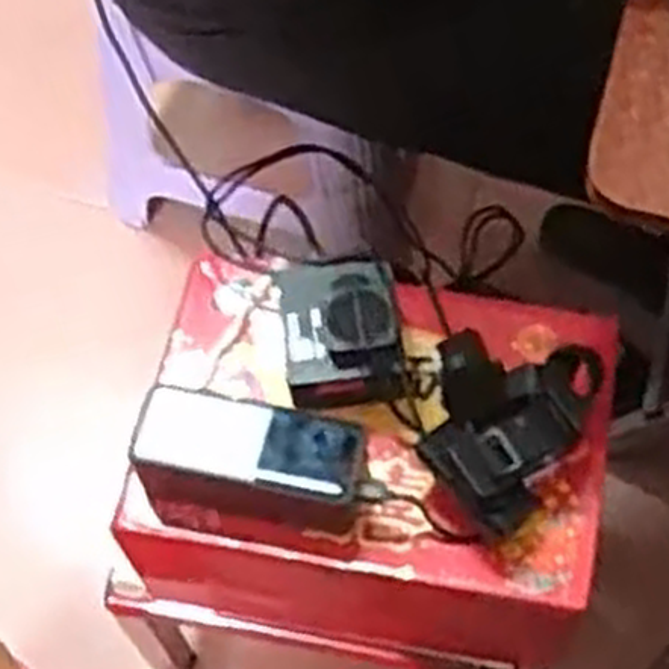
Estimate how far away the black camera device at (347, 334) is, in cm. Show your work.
Edges: (338, 262), (338, 407)
True span ≈ 8.7 cm
Span in pixels = 407 - 262 = 145 px
Focal length ≈ 1190 px
Depth = focal length * true span / span in pixels = 1190 * 8.7 / 145 = 71.4 cm
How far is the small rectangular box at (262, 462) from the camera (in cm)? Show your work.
Edges: (132, 436), (363, 480)
True span ≈ 13.5 cm
Span in pixels = sqrt((363 - 132)^2 + (480 - 436)^2) = 235 px
Depth = focal length * true span / span in pixels = 1190 * 13.5 / 235 = 68.4 cm
